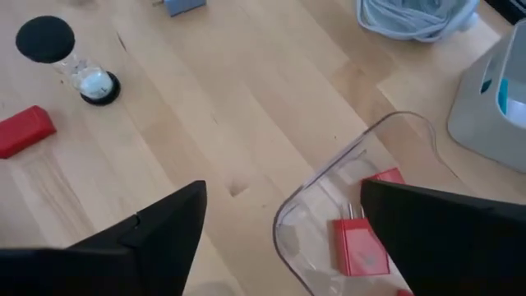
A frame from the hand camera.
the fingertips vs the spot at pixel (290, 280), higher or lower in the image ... higher
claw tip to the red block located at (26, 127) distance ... 33.8 cm
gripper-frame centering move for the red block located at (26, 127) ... 27.7 cm left / 2.9 cm down
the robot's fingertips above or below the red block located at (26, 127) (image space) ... below
